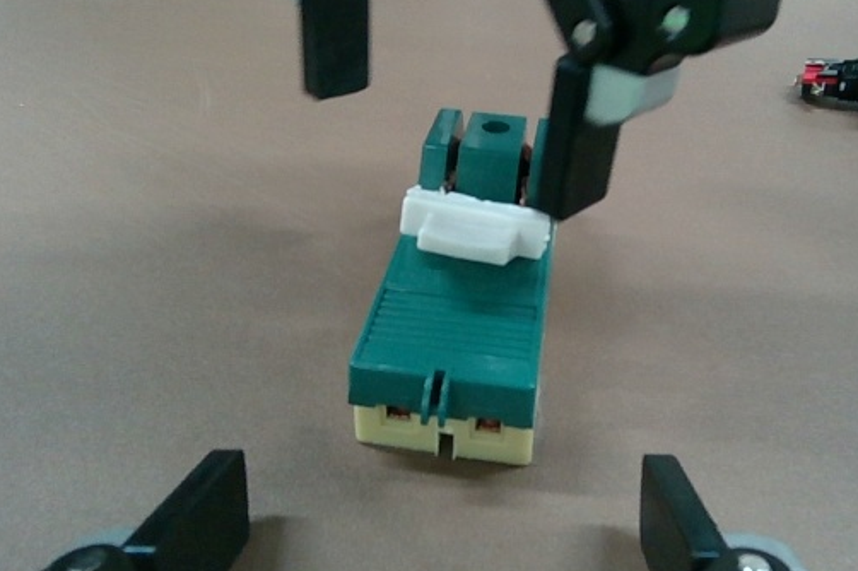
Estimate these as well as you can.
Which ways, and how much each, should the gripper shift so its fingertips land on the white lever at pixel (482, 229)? Right by 0.9 centimeters, then up by 6.5 centimeters, then forward by 0.5 centimeters
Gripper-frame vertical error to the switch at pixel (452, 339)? Up by 4.0 centimeters
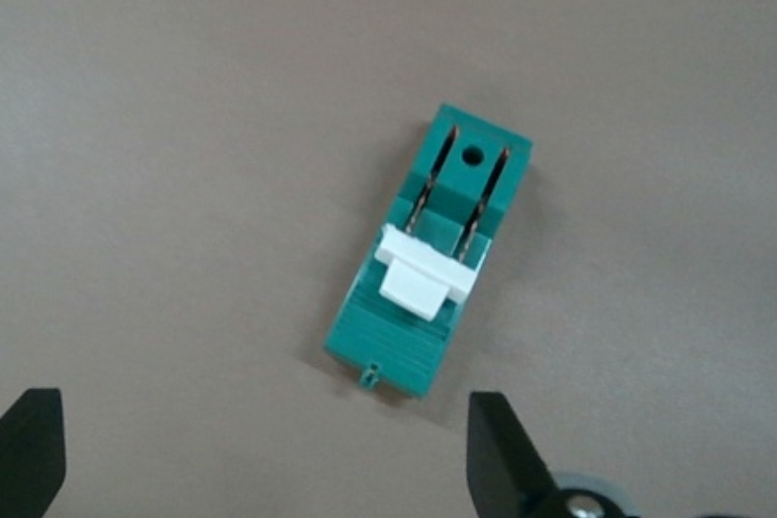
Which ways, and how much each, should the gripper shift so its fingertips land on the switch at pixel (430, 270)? Right by 5.6 centimeters, then up by 1.6 centimeters, then forward by 9.6 centimeters
